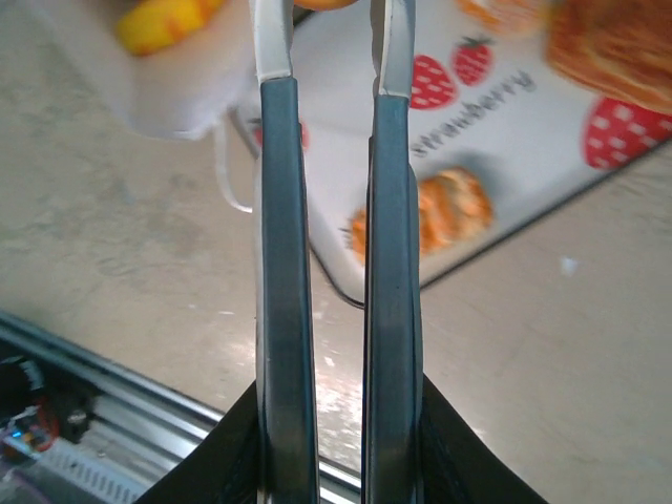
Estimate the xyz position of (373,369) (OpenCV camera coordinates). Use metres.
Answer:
(0.007, 0.022, 0.074)

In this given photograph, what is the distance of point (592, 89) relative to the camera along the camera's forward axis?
1.024 feet

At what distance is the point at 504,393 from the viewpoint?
1.118ft

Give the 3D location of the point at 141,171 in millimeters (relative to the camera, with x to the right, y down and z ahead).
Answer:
(-210, -84, 442)

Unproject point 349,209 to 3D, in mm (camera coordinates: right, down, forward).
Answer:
(12, -36, 373)

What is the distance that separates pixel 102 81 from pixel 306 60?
0.579 ft

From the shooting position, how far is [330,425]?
384mm

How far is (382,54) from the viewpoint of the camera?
3.30 inches

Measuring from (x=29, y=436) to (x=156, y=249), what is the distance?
10.46 inches

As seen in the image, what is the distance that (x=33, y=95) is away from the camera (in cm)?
48.5

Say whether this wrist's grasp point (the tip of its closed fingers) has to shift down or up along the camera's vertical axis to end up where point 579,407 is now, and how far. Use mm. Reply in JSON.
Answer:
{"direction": "down", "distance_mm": 94}

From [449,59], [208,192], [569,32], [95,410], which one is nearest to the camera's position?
[569,32]

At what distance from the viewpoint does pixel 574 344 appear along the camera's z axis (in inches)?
12.83

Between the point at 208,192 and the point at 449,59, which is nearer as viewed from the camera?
the point at 449,59

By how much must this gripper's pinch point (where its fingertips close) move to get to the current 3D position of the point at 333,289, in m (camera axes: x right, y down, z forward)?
(-0.004, 0.004, 0.286)

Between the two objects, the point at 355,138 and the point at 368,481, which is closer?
the point at 368,481

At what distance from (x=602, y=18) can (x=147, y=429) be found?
551 mm

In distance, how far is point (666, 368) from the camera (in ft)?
1.012

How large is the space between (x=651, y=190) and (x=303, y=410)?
0.351 metres

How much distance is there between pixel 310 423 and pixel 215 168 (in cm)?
37.9

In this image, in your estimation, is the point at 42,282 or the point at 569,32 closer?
the point at 569,32

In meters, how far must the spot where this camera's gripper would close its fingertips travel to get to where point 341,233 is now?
0.283

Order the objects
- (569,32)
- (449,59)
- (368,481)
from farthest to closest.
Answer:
(449,59)
(569,32)
(368,481)

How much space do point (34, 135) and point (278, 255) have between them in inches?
21.87

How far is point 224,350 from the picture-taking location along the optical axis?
41.5cm

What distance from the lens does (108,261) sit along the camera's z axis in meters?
0.455

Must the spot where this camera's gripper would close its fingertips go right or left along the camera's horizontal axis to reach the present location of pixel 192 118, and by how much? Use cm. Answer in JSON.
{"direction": "left", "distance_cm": 10.6}
